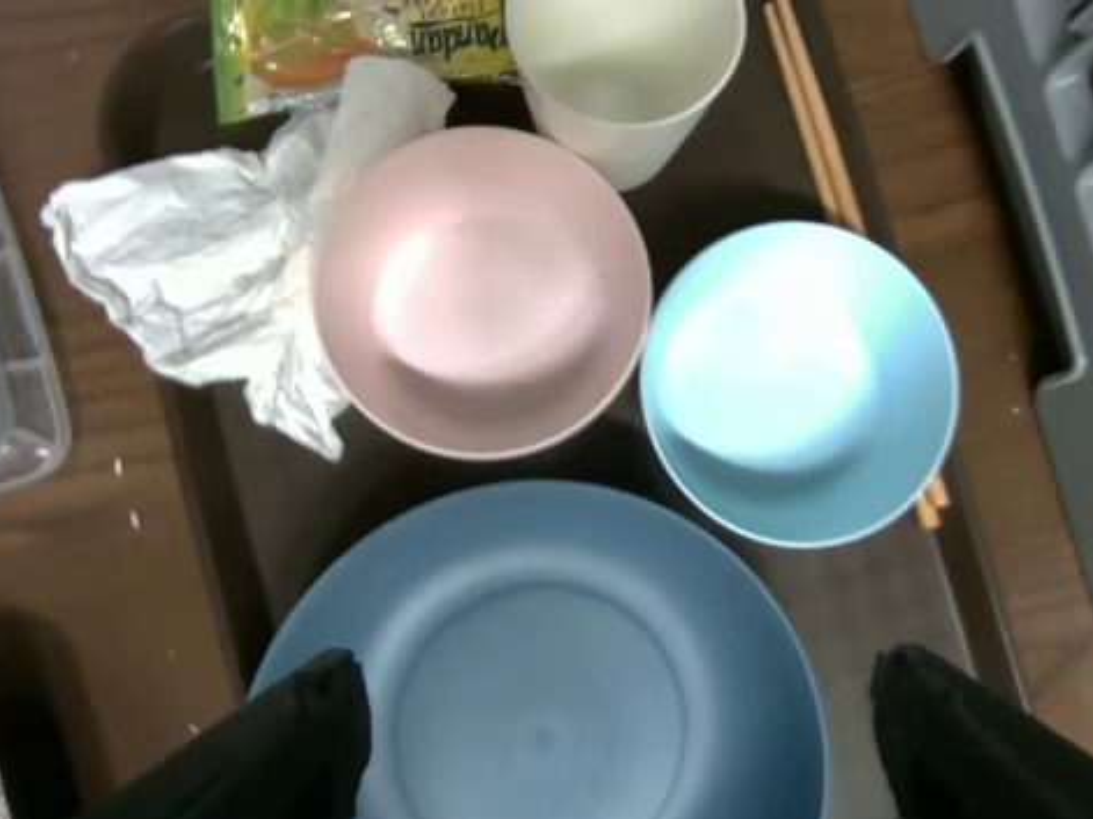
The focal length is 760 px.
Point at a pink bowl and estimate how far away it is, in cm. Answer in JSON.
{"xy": [483, 267], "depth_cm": 31.3}
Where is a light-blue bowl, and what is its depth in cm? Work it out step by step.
Pixel: (820, 506)
Edge pixels: (799, 223), (799, 546)
Apparent size = 546 - 223 = 323 px
Physical size ≈ 12.0 cm
Distance = focal length · physical size / apparent size = 760 · 12.0 / 323 = 28.2 cm
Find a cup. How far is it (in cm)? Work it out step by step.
Pixel: (627, 61)
Edge pixels: (527, 95), (718, 95)
Apparent size = 718 - 527 = 191 px
Physical size ≈ 6.1 cm
Distance = focal length · physical size / apparent size = 760 · 6.1 / 191 = 24.3 cm
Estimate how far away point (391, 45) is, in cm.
31.2
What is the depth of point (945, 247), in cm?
33.7
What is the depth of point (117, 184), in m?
0.286
